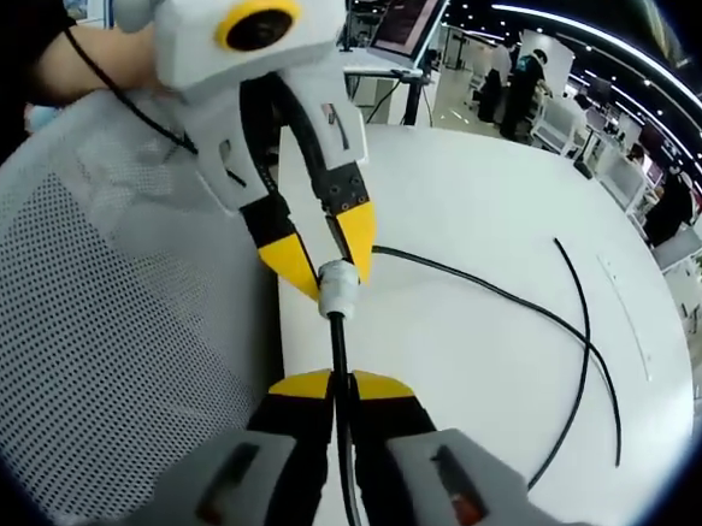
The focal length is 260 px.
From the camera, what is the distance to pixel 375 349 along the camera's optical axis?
0.698 ft

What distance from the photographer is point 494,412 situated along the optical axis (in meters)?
0.177

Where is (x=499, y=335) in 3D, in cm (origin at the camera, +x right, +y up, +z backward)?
(15.5, -7.6, -22.7)

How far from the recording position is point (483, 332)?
22.8cm

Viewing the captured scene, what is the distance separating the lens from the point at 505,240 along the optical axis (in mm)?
317

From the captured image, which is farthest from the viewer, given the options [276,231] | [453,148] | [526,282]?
[453,148]

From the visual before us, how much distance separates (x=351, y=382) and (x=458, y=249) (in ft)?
0.786

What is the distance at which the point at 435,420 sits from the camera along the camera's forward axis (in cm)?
17.5

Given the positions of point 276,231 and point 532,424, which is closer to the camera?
point 276,231

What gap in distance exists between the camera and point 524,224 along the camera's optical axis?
1.142 feet

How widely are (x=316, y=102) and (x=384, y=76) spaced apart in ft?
1.444

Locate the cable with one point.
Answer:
(340, 343)

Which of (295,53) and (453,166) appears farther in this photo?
(453,166)

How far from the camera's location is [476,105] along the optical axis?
3.388 metres

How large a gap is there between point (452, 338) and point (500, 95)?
4.217 meters

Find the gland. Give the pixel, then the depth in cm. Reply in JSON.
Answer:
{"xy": [337, 284], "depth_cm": 12.5}

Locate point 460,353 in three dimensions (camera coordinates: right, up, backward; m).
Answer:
(0.104, -0.085, -0.214)

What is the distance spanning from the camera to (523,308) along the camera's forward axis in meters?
0.248

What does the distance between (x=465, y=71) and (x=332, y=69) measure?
5.983 meters
